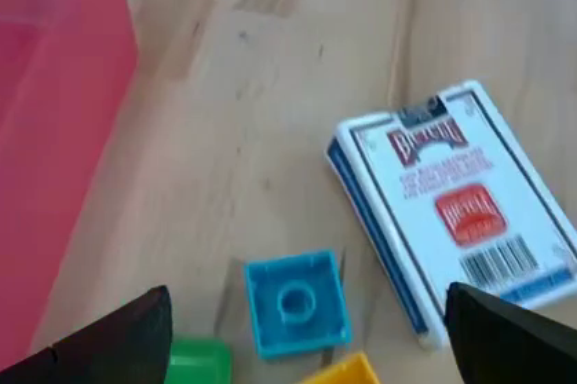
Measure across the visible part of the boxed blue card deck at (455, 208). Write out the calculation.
Real size ≈ 6.7 cm
Opposite edges: (376, 249), (535, 169)
Apparent size = √((535 - 376)² + (249 - 169)²) = 178 px
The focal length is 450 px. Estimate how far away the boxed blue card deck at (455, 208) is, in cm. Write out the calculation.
Depth = focal length × real size / apparent size = 450 × 6.7 / 178 = 16.9 cm
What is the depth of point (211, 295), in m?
0.177
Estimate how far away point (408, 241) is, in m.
0.160
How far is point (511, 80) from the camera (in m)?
0.206
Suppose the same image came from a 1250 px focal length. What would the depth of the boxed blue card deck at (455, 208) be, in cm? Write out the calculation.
Depth = focal length × real size / apparent size = 1250 × 6.7 / 178 = 47.1 cm
